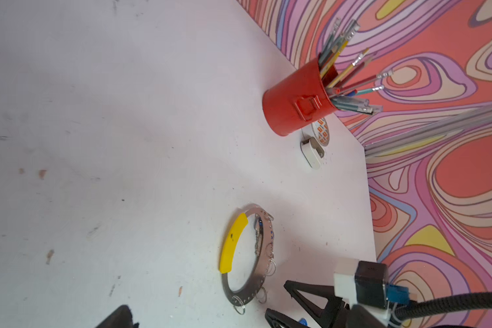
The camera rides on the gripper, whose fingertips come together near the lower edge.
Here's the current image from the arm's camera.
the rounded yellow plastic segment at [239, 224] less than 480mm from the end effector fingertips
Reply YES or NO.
YES
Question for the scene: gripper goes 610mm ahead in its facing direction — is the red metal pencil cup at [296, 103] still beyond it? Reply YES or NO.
NO
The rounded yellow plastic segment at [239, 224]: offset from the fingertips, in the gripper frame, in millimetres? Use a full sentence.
Using the gripper's own axes, the move from the fingertips to the rounded yellow plastic segment at [239, 224] is 2mm right, 87mm down and 196mm forward.
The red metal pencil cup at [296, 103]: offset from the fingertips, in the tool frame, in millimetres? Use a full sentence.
Using the gripper's own axes, the move from the fingertips to the red metal pencil cup at [296, 103] is 99mm right, 48mm up and 332mm forward.
